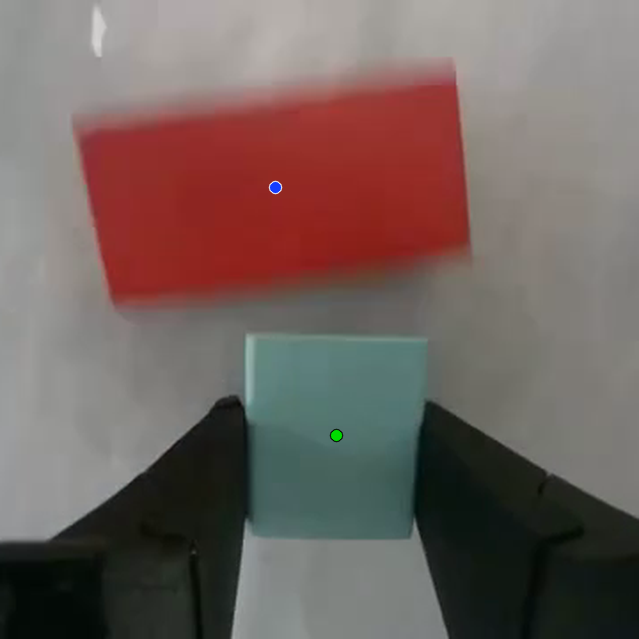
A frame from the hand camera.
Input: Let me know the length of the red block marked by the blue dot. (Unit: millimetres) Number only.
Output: 60
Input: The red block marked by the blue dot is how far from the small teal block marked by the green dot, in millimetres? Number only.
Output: 42
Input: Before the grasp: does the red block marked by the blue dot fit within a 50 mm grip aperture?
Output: Yes.
